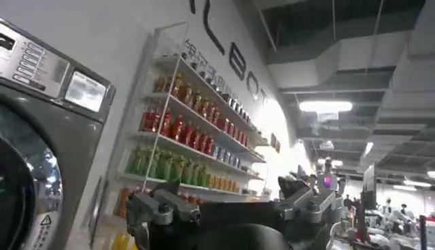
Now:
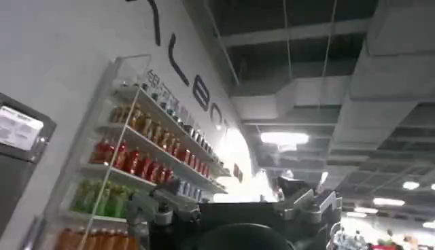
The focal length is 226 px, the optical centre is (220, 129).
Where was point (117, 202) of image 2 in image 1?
[166, 167]
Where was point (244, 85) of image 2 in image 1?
[281, 51]
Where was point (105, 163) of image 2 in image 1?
[153, 130]
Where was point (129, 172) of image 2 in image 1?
[174, 139]
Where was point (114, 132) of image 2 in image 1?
[159, 102]
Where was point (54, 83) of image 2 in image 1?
[103, 57]
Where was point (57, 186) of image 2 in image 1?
[114, 151]
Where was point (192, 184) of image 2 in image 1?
[231, 152]
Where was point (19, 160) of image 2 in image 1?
[92, 120]
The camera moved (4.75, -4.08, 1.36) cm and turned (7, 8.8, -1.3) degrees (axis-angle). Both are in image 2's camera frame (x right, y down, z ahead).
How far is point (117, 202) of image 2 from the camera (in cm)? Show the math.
In image 1: (166, 167)
Lens distortion: small
Corrected for the turn = (166, 167) rotated by (-7, -8.8, 1.3) degrees = (124, 197)
Shift in x = 124 − 117 = 7 px, too small to triangulate
Estimated depth ≈ 164.0 cm
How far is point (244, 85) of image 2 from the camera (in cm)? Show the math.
In image 1: (281, 51)
Lens distortion: small
Corrected for the turn = (281, 51) rotated by (-7, -8.8, 1.3) degrees = (245, 84)
Shift in x = 245 − 244 = 1 px, too small to triangulate
Estimated depth ≈ 475.1 cm
